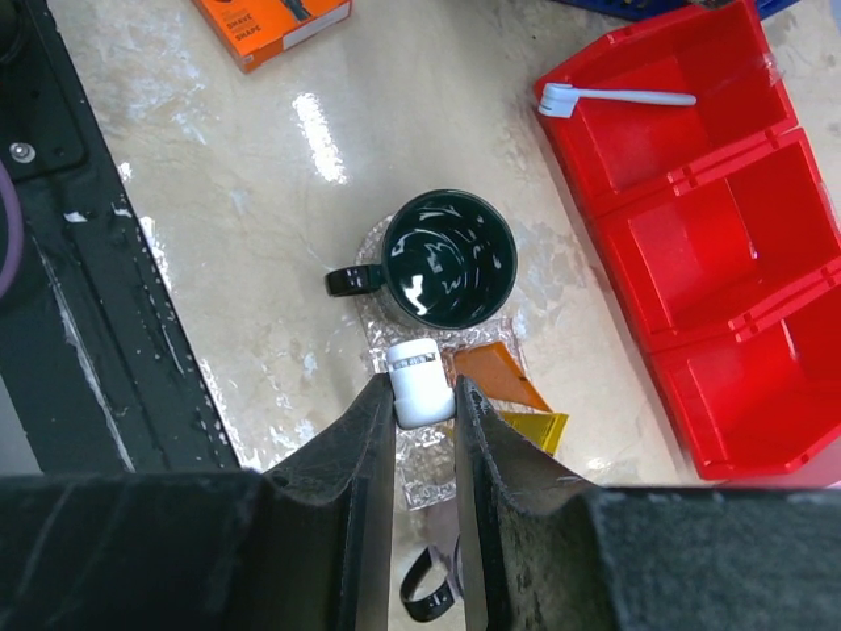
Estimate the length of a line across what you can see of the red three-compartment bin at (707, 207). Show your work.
True size ~ 35.9 cm
Opposite edges: (633, 25), (804, 461)
Size in the image = sqrt((804 - 633)**2 + (461 - 25)**2) = 468 px
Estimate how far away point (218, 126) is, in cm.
37.7
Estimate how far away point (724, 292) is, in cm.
46.3
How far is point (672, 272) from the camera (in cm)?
46.6
